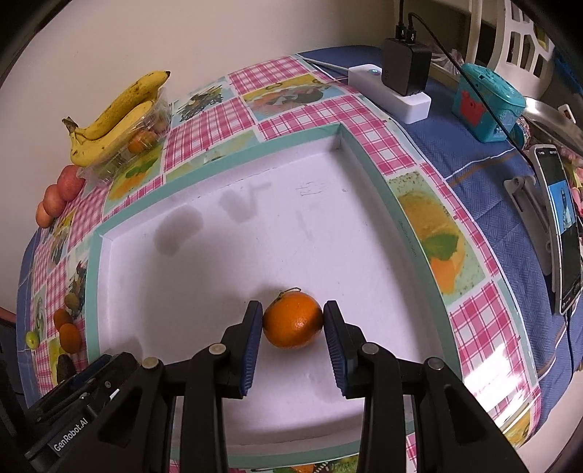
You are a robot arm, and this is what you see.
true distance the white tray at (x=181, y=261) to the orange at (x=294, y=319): 11.9 cm
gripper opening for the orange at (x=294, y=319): 3.0 cm
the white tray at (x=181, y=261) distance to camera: 17.7 cm
